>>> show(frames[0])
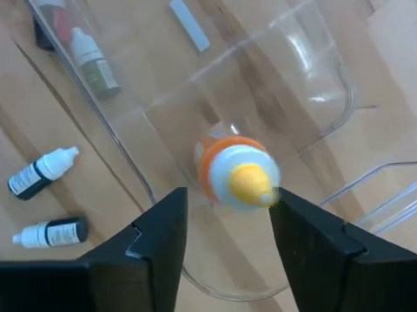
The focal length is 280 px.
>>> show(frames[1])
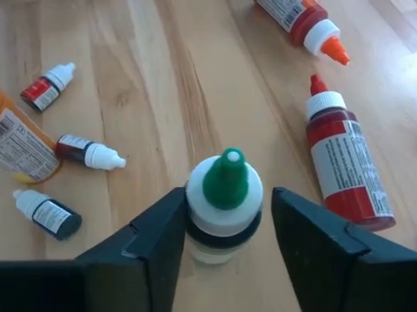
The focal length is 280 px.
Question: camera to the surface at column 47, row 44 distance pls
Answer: 26.1 cm.

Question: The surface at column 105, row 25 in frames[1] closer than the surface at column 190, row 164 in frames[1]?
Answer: No.

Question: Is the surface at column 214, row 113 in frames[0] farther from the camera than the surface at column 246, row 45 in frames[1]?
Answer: No.

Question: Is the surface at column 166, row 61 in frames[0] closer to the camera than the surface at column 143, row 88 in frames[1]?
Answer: Yes.

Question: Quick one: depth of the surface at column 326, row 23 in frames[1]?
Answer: 23.3 cm.

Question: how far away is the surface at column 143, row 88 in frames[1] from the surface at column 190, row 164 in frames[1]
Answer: 8.3 cm.

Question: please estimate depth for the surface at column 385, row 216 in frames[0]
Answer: 23.0 cm.

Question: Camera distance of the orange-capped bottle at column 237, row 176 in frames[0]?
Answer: 10.2 cm.

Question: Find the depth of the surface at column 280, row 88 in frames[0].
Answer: 21.0 cm.

